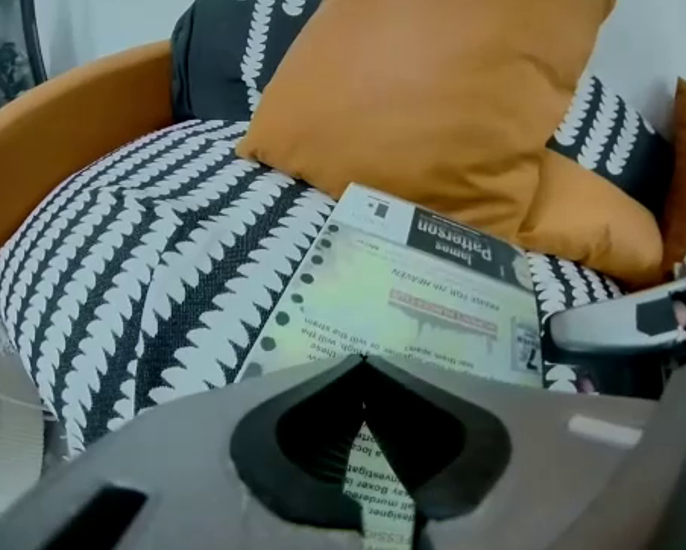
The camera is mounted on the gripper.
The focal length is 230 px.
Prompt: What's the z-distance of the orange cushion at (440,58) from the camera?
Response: 0.130 m

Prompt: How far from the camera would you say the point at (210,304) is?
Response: 0.176 m

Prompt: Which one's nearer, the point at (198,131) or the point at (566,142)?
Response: The point at (566,142)

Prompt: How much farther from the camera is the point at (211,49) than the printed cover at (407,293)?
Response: 0.175 m

